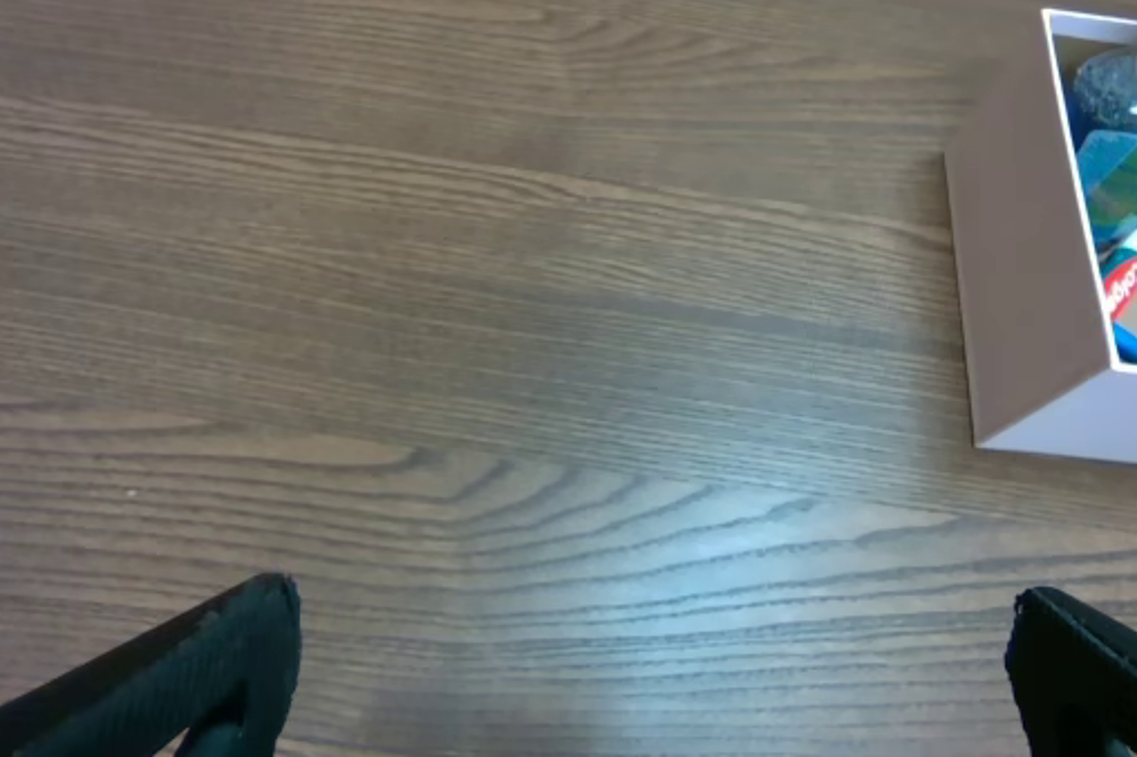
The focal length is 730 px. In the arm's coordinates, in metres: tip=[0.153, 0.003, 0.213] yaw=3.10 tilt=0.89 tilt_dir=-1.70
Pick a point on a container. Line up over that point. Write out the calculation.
Container: at (1010, 263)
Spot straight below the gripper: (593, 662)
Gap right in the picture ~ 0.184 m
Gap up in the picture ~ 0.172 m
Picture right, in the arm's axes = (cos(yaw), sin(yaw)) = (cos(3.10), sin(3.10)) = (-0.999, 0.042)
Picture up, in the arm's axes = (-sin(yaw), cos(yaw)) = (-0.042, -0.999)
Move = gap right * picture right + gap up * picture up = 0.184 * (-0.999, 0.042) + 0.172 * (-0.042, -0.999) = (-0.191, -0.164) m
Target = tip + move = (0.153, 0.003) + (-0.191, -0.164) = (-0.038, -0.161) m
Distance to move = sqrt((-0.191)**2 + (-0.164)**2) = 0.252 m
Already lined up (within 0.02 m)? 0.252 >= 0.02, so no
